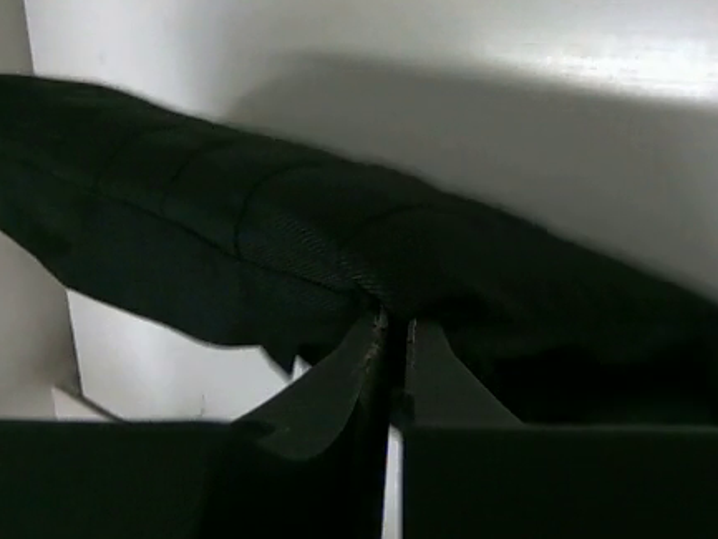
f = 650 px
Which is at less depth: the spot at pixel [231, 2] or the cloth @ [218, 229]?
The cloth @ [218, 229].
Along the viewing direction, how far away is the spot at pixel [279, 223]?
179 mm.
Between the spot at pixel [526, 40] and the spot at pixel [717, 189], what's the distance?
128 mm.
